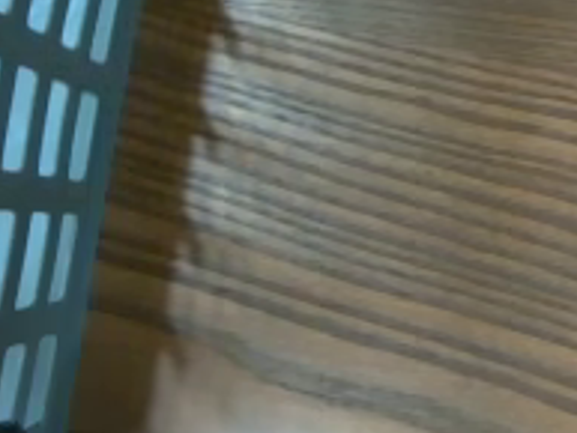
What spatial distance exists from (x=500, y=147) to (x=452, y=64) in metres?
0.03

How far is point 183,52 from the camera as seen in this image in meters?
0.36

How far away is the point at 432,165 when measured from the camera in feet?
1.09

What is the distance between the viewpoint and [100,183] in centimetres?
34.0

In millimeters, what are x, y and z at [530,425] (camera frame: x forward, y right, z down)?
(321, 81, 70)

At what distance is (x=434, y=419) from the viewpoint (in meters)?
0.33

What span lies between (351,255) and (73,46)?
114 millimetres

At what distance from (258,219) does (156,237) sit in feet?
0.12

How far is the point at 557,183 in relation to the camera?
12.64 inches

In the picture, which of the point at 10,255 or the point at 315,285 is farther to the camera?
the point at 315,285

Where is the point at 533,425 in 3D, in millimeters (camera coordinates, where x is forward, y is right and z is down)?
(321, 82, 70)

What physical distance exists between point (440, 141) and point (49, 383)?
14.3 centimetres

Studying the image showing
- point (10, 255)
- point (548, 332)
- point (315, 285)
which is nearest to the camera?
point (10, 255)

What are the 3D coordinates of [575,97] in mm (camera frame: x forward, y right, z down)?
(320, 98, -40)

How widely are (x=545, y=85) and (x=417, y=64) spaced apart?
46mm

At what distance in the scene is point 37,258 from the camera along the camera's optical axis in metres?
0.29

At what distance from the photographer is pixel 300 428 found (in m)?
0.34

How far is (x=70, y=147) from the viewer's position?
0.30 meters

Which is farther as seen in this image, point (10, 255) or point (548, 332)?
point (548, 332)

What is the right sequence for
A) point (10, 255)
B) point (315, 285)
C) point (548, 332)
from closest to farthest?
point (10, 255), point (548, 332), point (315, 285)

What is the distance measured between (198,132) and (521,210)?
117 mm

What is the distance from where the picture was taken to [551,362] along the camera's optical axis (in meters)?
0.32
